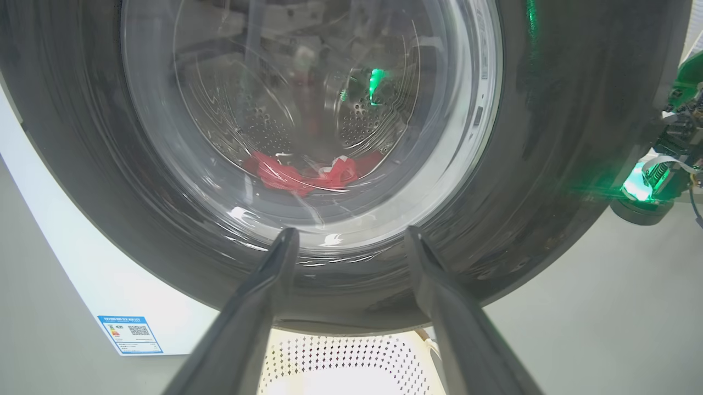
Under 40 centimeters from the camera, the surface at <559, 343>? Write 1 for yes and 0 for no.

0

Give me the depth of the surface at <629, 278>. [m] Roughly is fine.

I'd say 0.88 meters.

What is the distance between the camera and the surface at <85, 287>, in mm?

353 millimeters from the camera.

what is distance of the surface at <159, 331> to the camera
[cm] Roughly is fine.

Looks like 42 centimeters.

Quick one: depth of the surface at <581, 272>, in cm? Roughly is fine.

88 centimeters from the camera.

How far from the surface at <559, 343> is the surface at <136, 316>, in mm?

879 millimeters or so.

